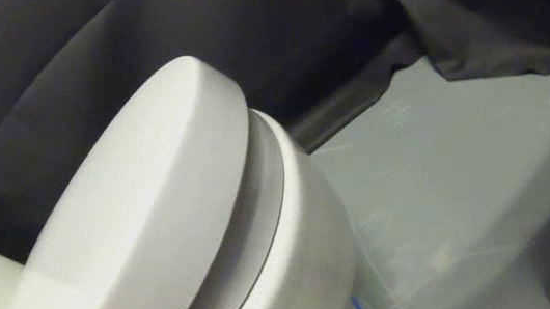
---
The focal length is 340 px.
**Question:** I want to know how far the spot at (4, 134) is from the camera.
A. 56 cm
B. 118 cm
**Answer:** A. 56 cm

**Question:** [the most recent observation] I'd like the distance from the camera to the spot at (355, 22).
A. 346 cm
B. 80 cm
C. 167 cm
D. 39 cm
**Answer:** B. 80 cm

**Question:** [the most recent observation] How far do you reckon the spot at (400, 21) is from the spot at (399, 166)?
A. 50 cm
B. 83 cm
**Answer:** A. 50 cm

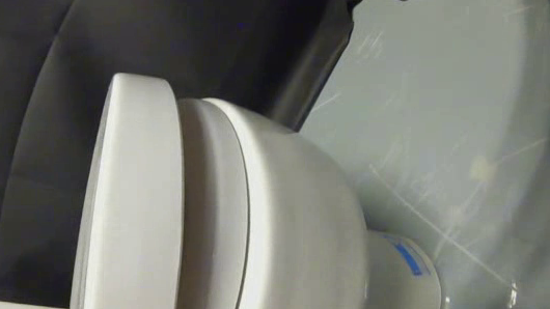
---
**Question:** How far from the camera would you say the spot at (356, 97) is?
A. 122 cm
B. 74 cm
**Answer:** B. 74 cm

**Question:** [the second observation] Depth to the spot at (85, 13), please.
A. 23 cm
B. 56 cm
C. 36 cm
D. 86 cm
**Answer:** B. 56 cm

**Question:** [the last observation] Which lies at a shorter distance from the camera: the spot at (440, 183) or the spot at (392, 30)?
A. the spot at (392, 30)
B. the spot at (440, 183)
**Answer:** B. the spot at (440, 183)

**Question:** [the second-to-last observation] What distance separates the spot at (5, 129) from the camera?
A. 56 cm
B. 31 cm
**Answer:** A. 56 cm

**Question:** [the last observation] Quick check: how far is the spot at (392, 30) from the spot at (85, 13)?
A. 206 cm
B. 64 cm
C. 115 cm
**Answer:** B. 64 cm

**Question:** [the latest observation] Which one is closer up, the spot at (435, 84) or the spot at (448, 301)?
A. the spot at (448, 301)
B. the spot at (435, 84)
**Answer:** A. the spot at (448, 301)

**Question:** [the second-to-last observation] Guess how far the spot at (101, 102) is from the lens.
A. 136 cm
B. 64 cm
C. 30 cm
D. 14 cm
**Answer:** B. 64 cm

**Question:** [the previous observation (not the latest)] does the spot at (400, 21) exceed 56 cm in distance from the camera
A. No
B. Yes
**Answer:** B. Yes

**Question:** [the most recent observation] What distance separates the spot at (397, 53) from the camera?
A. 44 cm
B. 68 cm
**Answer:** B. 68 cm

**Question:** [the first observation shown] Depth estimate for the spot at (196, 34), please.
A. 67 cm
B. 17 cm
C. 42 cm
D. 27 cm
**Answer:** A. 67 cm

